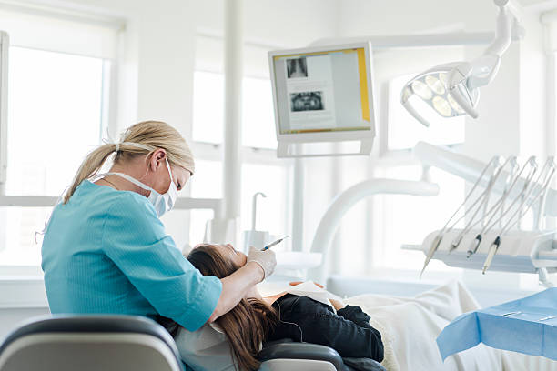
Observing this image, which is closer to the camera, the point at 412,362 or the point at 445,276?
the point at 412,362

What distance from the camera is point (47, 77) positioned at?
132 inches

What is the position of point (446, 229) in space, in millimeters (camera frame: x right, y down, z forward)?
(552, 145, 2061)

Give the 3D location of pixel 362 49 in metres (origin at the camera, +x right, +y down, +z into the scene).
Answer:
(0.33, -0.53, 2.46)

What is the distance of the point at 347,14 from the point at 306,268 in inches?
79.4

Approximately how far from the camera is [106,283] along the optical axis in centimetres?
143

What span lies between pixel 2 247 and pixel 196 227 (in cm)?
105

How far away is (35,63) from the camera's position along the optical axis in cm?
332

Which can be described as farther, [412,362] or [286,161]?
[286,161]

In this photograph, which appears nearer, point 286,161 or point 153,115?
point 153,115

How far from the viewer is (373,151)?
4098mm

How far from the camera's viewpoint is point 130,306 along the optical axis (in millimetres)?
1467

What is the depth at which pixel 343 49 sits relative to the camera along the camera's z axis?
248cm

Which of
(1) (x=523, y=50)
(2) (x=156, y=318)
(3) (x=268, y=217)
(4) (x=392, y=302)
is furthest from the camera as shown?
(3) (x=268, y=217)

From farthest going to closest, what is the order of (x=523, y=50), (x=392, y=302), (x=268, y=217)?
(x=268, y=217) → (x=523, y=50) → (x=392, y=302)

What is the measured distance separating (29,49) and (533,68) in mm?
2627

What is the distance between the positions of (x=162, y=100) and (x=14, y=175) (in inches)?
33.9

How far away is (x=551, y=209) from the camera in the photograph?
221 centimetres

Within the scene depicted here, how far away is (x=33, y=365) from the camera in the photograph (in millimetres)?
1041

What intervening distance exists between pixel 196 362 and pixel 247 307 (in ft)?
0.64

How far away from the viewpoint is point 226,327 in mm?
1512

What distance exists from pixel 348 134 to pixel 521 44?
1.21 m

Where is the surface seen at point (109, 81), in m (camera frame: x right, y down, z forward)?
(-0.94, -0.58, 3.50)
